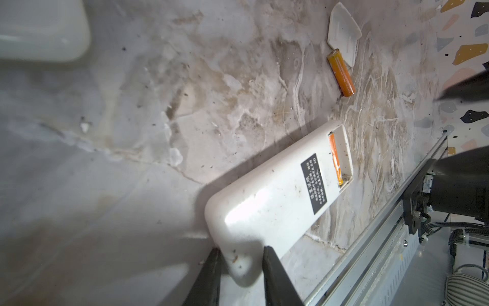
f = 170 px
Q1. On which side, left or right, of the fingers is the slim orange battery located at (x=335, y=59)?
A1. I'd say right.

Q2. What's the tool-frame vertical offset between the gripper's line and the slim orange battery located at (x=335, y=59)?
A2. The slim orange battery located at (x=335, y=59) is 9.5 centimeters up.

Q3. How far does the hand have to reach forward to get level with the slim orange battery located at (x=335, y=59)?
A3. Around 11.6 centimeters forward.

